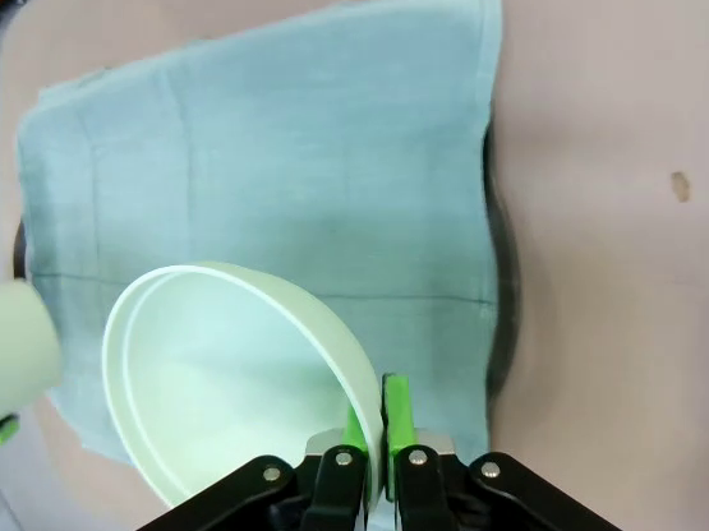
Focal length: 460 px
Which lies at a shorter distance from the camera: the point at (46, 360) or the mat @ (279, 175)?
point at (46, 360)
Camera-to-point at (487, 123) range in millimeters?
201
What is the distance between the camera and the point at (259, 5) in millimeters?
261
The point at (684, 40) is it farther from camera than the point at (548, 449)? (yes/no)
no
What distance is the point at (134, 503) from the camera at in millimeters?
402
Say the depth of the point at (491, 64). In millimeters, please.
195
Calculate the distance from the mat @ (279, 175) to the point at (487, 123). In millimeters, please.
125
